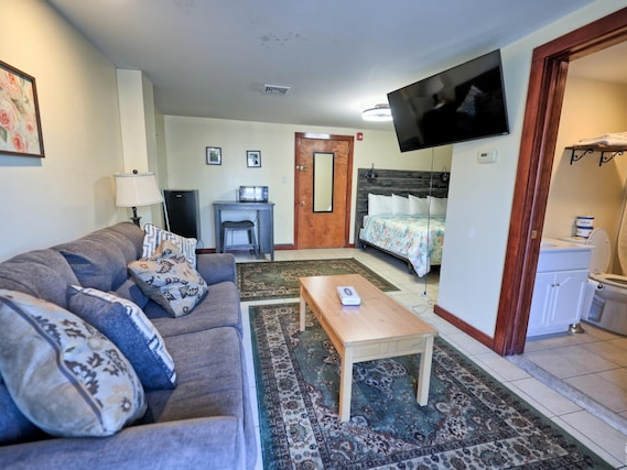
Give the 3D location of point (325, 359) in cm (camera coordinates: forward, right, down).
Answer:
(204, 8, 85)

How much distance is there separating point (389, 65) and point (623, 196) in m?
2.64

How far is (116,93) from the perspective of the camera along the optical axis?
8.50ft

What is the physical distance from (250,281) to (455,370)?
2344mm

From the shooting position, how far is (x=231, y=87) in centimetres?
301

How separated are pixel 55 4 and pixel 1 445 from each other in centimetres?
215

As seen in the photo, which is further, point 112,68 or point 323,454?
point 112,68

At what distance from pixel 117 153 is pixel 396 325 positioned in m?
2.63

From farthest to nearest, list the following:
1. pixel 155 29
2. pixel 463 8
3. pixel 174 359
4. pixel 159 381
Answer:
1. pixel 155 29
2. pixel 463 8
3. pixel 174 359
4. pixel 159 381

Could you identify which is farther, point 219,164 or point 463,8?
point 219,164

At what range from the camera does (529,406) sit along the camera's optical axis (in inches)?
64.8

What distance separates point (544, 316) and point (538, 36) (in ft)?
6.47

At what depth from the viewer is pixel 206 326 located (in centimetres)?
159

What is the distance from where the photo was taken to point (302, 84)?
2.86 meters

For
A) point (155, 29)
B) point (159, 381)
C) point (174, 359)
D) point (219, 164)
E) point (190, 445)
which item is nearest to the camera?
point (190, 445)

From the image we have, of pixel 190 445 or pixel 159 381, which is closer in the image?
pixel 190 445

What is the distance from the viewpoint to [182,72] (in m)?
2.63

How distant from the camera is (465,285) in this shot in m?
2.45

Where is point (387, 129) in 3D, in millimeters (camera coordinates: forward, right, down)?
(5140, 1264, -1815)

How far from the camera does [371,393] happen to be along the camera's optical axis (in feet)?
5.67

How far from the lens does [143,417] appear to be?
934 millimetres

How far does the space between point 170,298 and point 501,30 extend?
256cm

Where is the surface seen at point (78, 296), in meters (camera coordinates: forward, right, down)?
(1.07, -0.84, 0.22)
